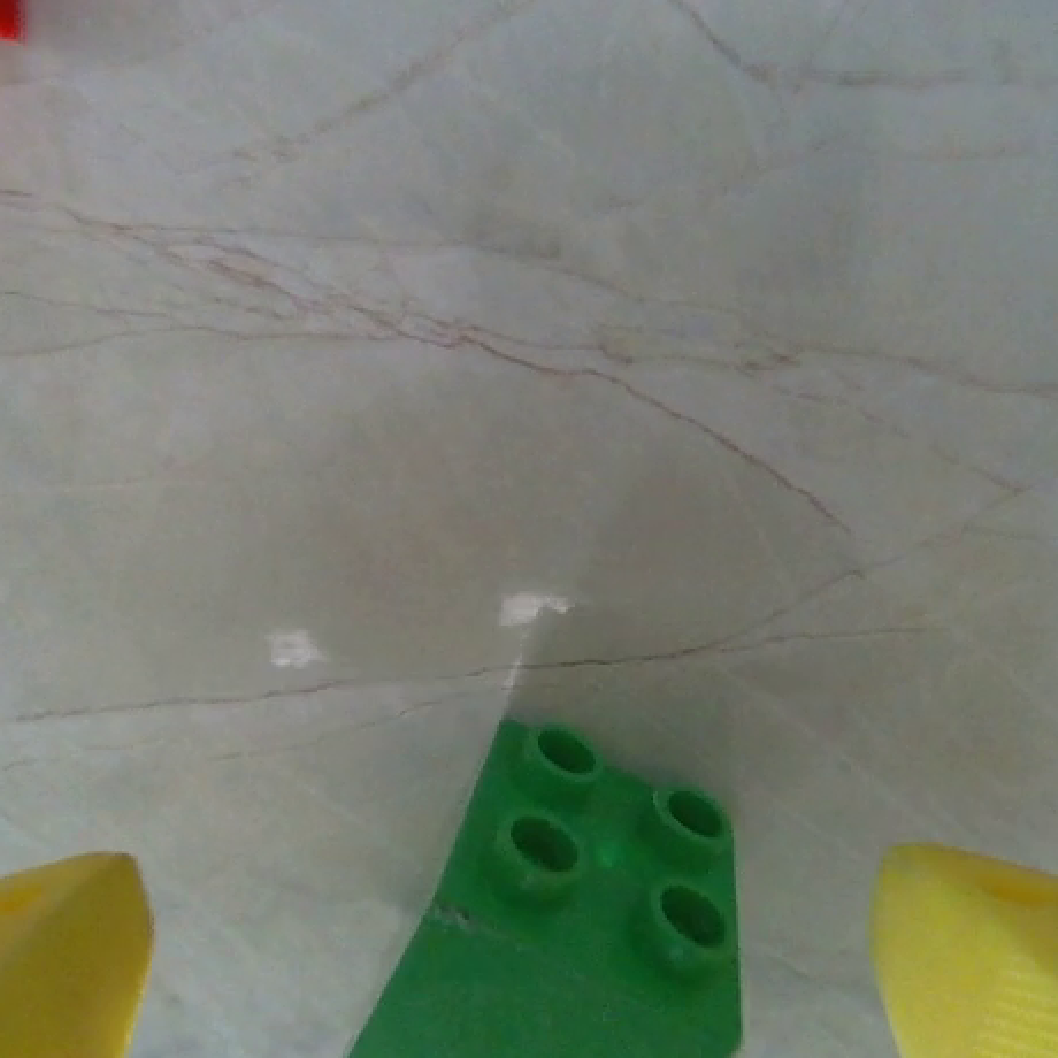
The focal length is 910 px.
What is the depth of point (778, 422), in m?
0.092
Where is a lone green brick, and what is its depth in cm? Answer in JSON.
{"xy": [560, 944], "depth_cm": 8.5}
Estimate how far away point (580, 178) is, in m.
0.087
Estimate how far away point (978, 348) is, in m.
0.085
